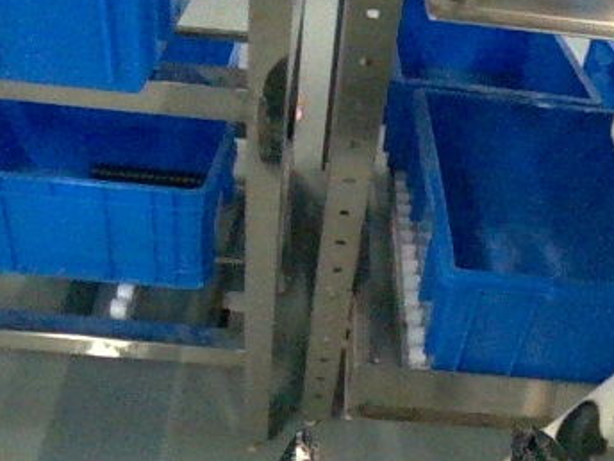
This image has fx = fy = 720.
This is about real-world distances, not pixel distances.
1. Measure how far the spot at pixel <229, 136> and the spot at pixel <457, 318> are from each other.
Approx. 18.3 inches.
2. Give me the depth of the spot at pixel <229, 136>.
Approx. 42.7 inches.
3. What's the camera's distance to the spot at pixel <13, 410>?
Approx. 45.6 inches.
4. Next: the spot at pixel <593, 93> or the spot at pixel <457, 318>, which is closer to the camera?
The spot at pixel <457, 318>.
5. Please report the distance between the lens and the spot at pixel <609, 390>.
Approx. 26.8 inches.
